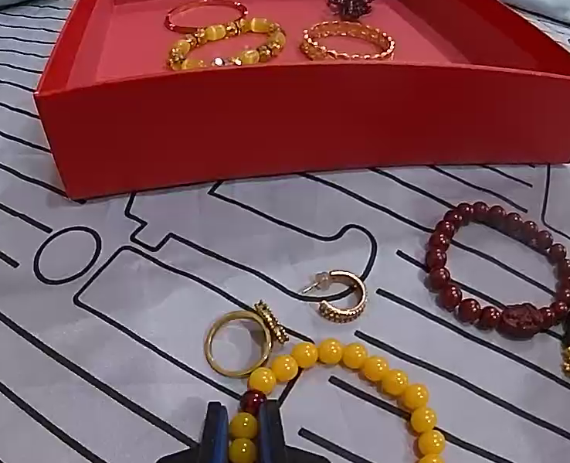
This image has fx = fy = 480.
**Which lies at a shorter distance from the camera: the spot at pixel x=293, y=436 or the spot at pixel x=351, y=6?
Options: the spot at pixel x=351, y=6 | the spot at pixel x=293, y=436**
the spot at pixel x=293, y=436

**Which lies at a shorter distance from the camera: the spot at pixel x=481, y=422 or the spot at pixel x=244, y=193?
Options: the spot at pixel x=481, y=422 | the spot at pixel x=244, y=193**
the spot at pixel x=481, y=422

**Which lies at a shorter distance from the camera: the spot at pixel x=54, y=430 or the spot at pixel x=346, y=185?
Options: the spot at pixel x=54, y=430 | the spot at pixel x=346, y=185**
the spot at pixel x=54, y=430

